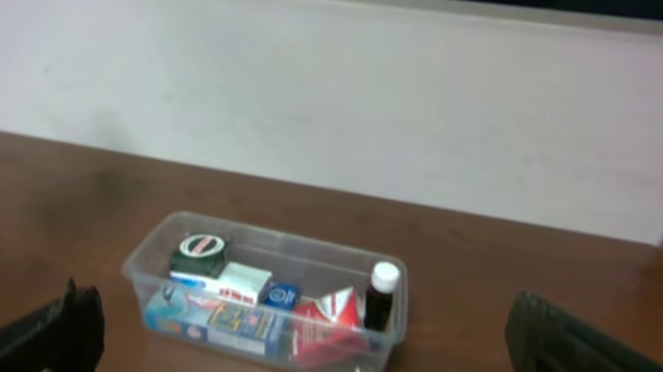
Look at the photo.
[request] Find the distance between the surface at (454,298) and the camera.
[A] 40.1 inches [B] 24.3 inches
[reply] [B] 24.3 inches
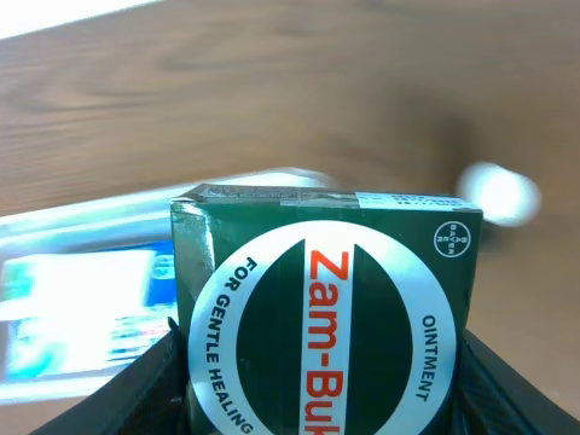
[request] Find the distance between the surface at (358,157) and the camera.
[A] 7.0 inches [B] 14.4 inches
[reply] [B] 14.4 inches
